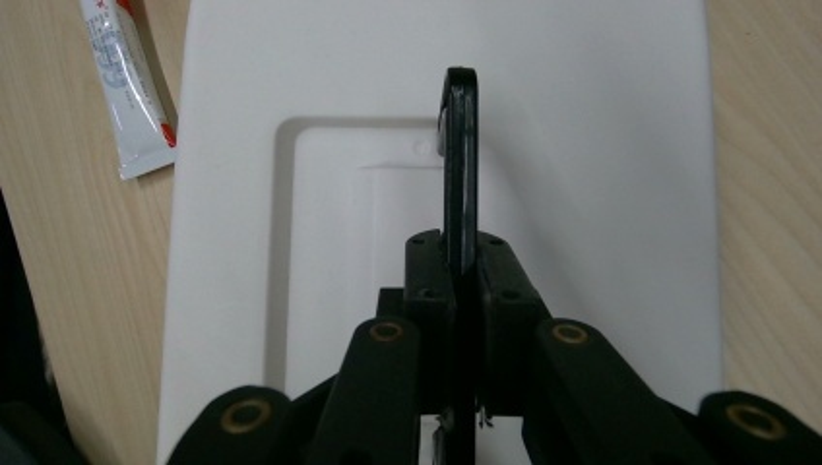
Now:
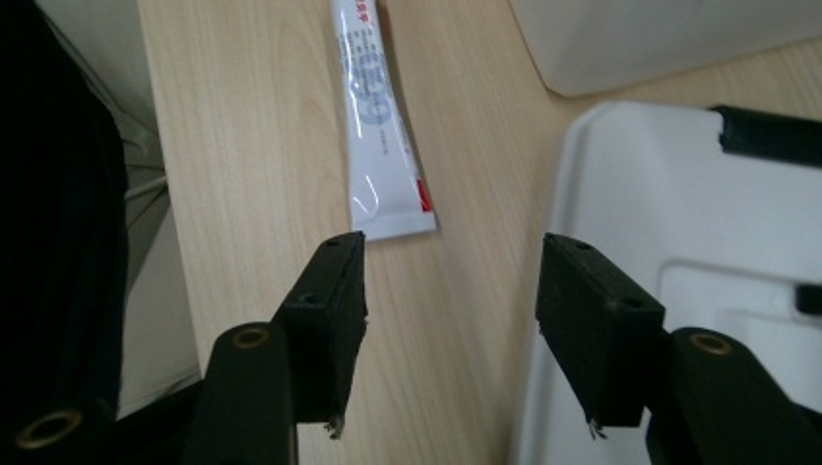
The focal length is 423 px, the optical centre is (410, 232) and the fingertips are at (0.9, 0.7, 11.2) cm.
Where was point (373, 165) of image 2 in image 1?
[126, 119]
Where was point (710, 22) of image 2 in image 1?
out of view
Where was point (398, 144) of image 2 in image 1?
[137, 99]
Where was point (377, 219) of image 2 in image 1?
[138, 161]
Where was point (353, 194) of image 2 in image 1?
[118, 145]
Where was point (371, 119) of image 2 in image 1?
[116, 83]
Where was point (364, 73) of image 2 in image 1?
[106, 48]
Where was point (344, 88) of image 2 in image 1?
[95, 62]
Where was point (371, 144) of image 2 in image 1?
[120, 102]
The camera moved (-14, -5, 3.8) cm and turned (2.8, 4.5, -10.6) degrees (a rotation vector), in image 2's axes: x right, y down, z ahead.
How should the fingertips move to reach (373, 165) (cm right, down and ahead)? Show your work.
Same point in image 1: (126, 119)
Lens distortion: small
Without the rotation = (126, 119) rotated by (-2.8, -4.5, 10.6) degrees = (106, 80)
Disparity in x = 106 - 373 = -267 px
Pixels from centre = 106 - 410 = -304 px
Depth = (focal length * move right - pixels from centre * move ahead) / disparity = (423 * (-14) - (-304) * 3.8) / (-267) = (-5922 - (-1155.2)) / (-267) = -4766.8 / (-267) = 17.9 cm
Right of the camera = (x - centre x) * depth / focal length = (373 - 410) * 17.9 / 423 = -1.6 cm
Down from the camera = (y - centre y) * depth / focal length = (165 - 232) * 17.9 / 423 = -2.8 cm
Offset = (right, down, depth) - fingertips = (-1.6, -2.8, 17.9) - (0.9, 0.7, 11.2) = (-2.5, -3.5, 6.7) cm
Would closing now pinch that exact spot? no
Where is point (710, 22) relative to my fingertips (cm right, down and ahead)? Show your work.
Same point in image 1: out of view, so can't triangulate
Estimated depth ~ 14.6 cm
Right of the camera ~ 10.5 cm
Down from the camera ~ -7.3 cm
Offset = (right, down, depth) - fingertips = (10.5, -7.3, 14.6) - (0.9, 0.7, 11.2) = (9.6, -8.0, 3.4) cm
Would closing now pinch that exact spot? no
